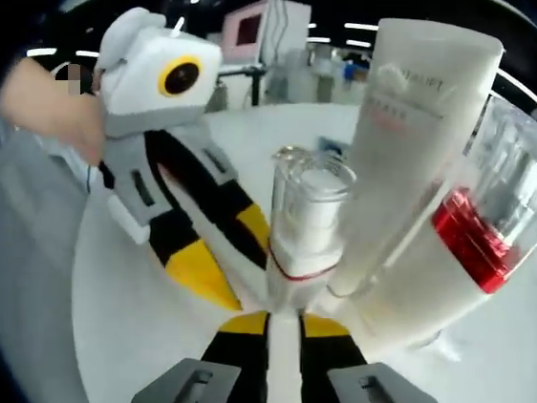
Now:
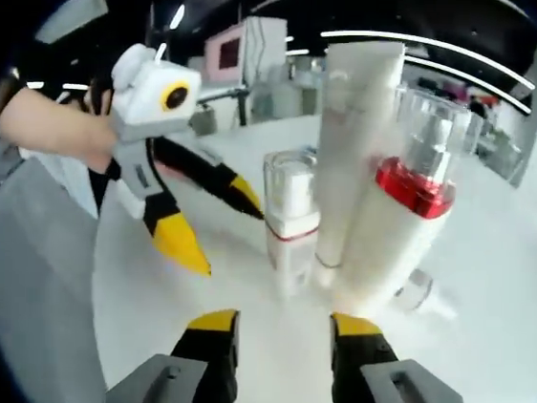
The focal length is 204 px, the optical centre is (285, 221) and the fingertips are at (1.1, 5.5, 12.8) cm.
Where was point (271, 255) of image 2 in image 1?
[272, 291]
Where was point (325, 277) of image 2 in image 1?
[332, 304]
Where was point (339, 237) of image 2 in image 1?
[361, 269]
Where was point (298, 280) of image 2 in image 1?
[301, 312]
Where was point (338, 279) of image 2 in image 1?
[350, 308]
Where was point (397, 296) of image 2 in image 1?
[416, 343]
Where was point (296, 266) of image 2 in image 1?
[301, 303]
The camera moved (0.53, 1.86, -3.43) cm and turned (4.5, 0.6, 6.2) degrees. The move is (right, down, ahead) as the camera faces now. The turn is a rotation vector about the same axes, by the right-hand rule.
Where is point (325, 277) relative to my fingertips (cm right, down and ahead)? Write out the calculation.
Match in image 1: (332, 304)
Lens distortion: too large to triangulate
Estimated depth ≈ 17.4 cm
Right of the camera ≈ 3.6 cm
Down from the camera ≈ 5.0 cm
Offset = (right, down, depth) − fingertips = (3.6, 5.0, 17.4) − (1.1, 5.5, 12.8) = (2.5, -0.5, 4.6) cm
Between the fingers? no
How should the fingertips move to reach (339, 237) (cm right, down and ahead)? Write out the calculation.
Match in image 1: (361, 269)
Lens distortion: small
Without the rotation = (361, 269) rotated by (-4.5, -0.6, -6.2) degrees = (366, 277)
Shift in y = 277 − 237 = 40 px
Pixels from centre = 277 − 221 = 56 px
Depth = (focal length × move down − pixels from centre × move ahead) / shift = (204 × 1.86 − 56 × (-3.43)) / 40 = (379.44 − (-192.08)) / 40 = 571.52 / 40 = 14.3 cm
Right of the camera = (x − centre x) × depth / focal length = (339 − 285) × 14.3 / 204 = 3.8 cm
Down from the camera = (y − centre y) × depth / focal length = (237 − 221) × 14.3 / 204 = 1.1 cm
Offset = (right, down, depth) − fingertips = (3.8, 1.1, 14.3) − (1.1, 5.5, 12.8) = (2.7, -4.4, 1.5) cm
Between the fingers? no
